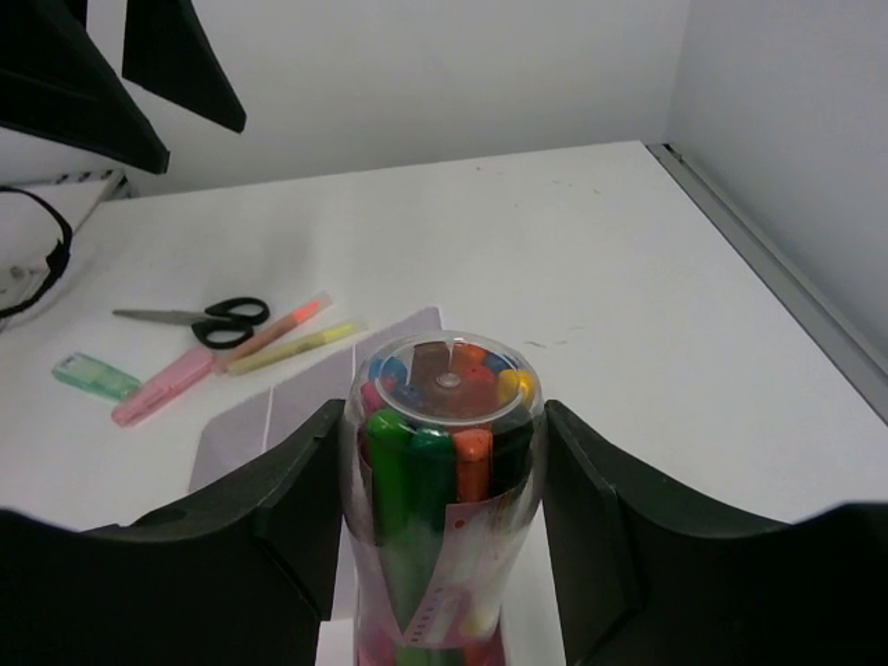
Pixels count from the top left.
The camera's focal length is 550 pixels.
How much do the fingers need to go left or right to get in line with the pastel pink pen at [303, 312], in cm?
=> left 12.9 centimeters
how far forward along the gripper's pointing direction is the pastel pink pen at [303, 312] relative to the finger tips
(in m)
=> 0.256 meters
